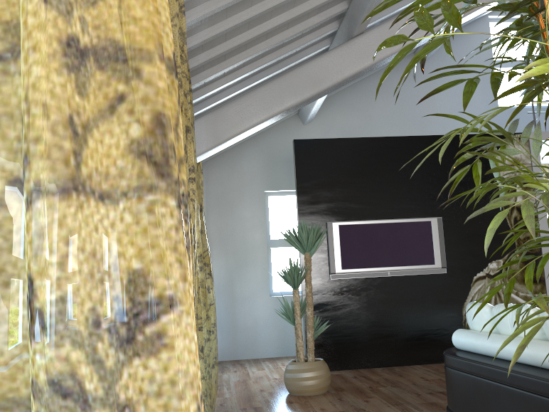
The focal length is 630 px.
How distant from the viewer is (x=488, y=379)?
329 centimetres

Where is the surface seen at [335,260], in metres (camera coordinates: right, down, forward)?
(0.68, 0.60, 7.05)

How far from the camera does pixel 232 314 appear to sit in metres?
8.58

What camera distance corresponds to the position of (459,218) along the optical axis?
7.30m

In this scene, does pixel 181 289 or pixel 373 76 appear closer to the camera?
pixel 373 76

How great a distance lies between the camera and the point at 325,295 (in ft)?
23.1

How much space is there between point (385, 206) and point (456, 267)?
1.06 m

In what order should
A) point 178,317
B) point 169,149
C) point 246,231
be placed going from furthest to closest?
point 178,317
point 169,149
point 246,231

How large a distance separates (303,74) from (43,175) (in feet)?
19.1

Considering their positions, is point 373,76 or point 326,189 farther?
point 373,76

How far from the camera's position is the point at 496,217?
153 centimetres

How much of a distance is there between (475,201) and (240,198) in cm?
317

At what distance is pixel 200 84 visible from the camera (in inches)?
221

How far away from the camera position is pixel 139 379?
13.6 m

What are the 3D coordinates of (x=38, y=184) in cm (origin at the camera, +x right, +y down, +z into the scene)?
(-438, -40, 1174)

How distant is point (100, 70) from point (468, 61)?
727 cm

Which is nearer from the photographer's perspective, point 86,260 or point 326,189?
point 326,189

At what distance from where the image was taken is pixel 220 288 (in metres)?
8.60

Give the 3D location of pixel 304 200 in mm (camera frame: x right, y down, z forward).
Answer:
(343, -66, 7159)

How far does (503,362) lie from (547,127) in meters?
7.03

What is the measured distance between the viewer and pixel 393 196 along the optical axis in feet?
23.8

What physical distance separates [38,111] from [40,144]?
0.80 meters

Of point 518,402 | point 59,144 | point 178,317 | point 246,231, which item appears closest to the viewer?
point 518,402
